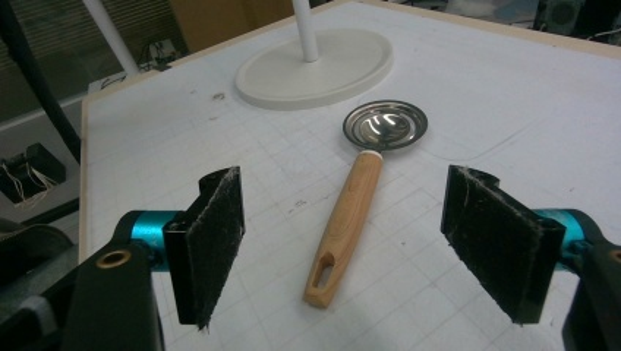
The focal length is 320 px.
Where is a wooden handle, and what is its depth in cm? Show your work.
Position in the image: (346, 223)
Edge pixels: (329, 223), (359, 234)
Span in pixels = √((359 − 329)² + (234 − 223)²) = 32 px
True span ≈ 2.0 cm
Distance from the camera = focal length × true span ÷ span in pixels = 320 × 2.0 ÷ 32 = 20.0 cm
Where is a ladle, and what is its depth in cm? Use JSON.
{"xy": [384, 125], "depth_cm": 27.8}
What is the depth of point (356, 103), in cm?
33.6
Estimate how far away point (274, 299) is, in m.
0.191
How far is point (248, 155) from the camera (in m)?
0.303
